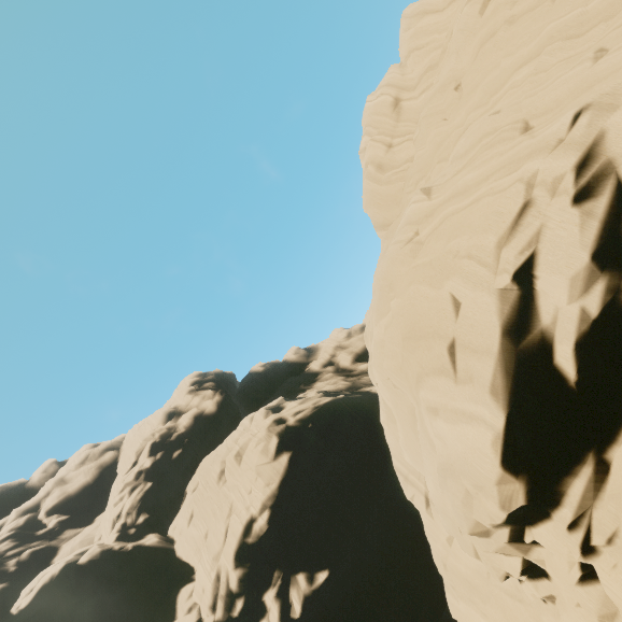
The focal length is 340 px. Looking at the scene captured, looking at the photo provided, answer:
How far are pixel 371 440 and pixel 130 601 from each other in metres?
39.5

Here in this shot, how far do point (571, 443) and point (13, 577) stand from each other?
78821 millimetres

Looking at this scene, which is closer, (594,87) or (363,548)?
(594,87)

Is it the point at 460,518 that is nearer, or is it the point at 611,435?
the point at 611,435

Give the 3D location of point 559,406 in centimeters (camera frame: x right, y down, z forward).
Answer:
(640, 247, 873)

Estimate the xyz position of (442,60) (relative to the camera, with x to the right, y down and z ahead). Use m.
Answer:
(7.70, -14.56, 20.44)

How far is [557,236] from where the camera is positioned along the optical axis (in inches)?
329

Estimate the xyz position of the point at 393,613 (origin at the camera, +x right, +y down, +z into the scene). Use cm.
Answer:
(911, 3353, 3696)

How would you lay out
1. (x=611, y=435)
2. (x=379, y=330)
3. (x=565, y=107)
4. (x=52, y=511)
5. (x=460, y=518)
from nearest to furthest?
(x=611, y=435) → (x=565, y=107) → (x=460, y=518) → (x=379, y=330) → (x=52, y=511)

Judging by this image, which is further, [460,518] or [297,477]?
[297,477]

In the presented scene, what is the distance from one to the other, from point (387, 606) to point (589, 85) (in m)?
48.5

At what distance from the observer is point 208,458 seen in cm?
5847

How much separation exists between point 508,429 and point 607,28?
12.2 metres

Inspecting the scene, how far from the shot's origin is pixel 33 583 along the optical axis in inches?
1856

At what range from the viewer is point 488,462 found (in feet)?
30.1

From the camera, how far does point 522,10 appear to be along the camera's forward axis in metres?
14.4

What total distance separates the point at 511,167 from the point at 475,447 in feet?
25.3

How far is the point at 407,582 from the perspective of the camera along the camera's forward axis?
38687 mm

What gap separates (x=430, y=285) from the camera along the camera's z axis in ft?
35.5

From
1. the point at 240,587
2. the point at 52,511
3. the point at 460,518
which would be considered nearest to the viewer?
the point at 460,518

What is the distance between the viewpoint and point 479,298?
953 cm

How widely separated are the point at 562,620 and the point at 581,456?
297 inches

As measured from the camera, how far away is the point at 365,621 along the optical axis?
37.0 metres
